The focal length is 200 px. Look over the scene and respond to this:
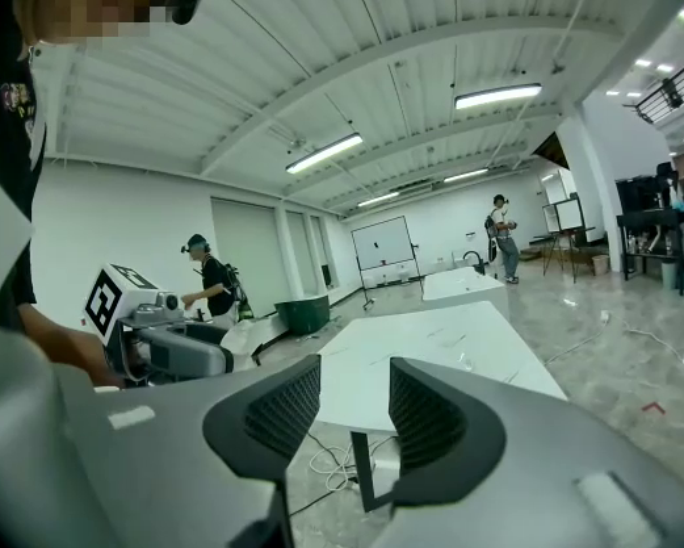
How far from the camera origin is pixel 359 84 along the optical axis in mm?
1661

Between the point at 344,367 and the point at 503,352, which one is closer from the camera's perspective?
the point at 503,352

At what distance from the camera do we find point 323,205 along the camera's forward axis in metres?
5.298

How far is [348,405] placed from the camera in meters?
0.439

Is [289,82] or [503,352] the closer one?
[503,352]

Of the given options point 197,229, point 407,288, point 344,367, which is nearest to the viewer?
point 344,367

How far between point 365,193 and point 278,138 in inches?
115.06

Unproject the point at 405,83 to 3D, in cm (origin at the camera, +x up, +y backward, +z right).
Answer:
(222.4, -166.7, 69.4)

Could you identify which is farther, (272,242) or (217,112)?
(272,242)

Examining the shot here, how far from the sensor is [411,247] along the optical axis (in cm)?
380.0

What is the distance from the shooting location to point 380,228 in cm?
400.1

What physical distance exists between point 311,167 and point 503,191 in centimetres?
505.6

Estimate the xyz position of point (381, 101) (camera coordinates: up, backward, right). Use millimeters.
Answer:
(2188, -1983, 463)

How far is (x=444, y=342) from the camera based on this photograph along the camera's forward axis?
60.1 centimetres

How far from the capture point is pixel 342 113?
6.995 ft

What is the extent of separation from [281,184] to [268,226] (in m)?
0.936

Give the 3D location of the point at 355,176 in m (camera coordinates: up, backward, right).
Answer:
(2.218, -4.221, 0.276)

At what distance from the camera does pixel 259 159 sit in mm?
2786

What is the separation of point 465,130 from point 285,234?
4088 millimetres

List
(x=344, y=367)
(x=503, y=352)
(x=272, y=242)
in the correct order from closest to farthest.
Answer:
1. (x=503, y=352)
2. (x=344, y=367)
3. (x=272, y=242)

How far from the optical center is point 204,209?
2684 mm

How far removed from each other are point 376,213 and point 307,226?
6.182ft

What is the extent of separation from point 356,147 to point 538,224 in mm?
5415
